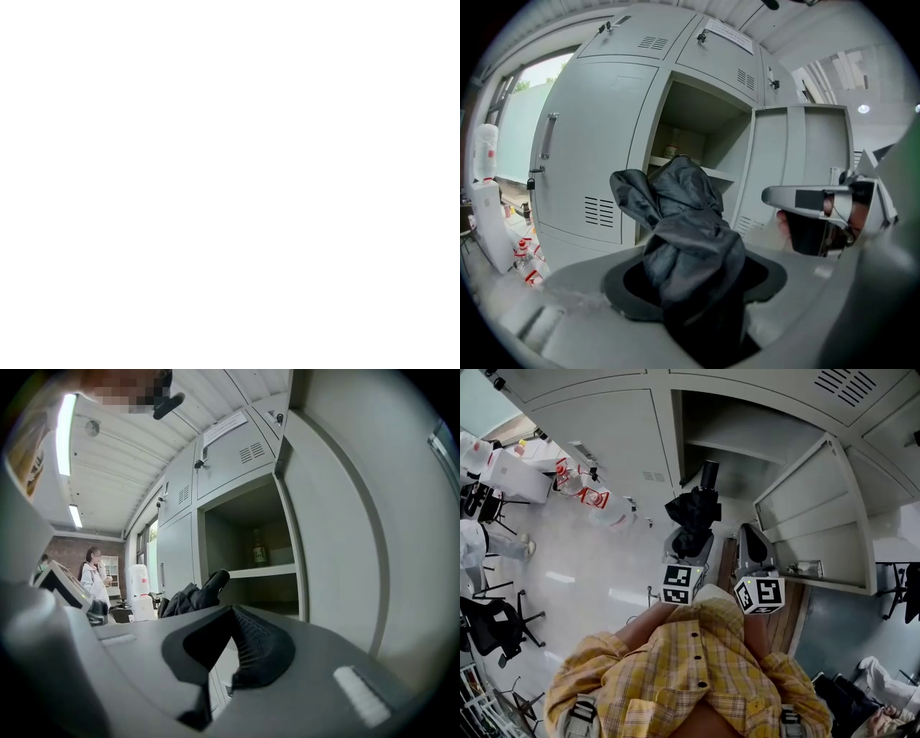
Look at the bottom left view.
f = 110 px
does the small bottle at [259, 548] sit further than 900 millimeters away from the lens No
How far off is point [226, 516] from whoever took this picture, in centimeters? Approx. 43.9 centimeters
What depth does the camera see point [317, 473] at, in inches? Approx. 3.6 inches
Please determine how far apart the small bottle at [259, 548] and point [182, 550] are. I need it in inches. Approx. 14.3 inches
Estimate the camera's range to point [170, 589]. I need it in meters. Approx. 0.380 meters
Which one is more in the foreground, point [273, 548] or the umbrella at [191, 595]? The umbrella at [191, 595]
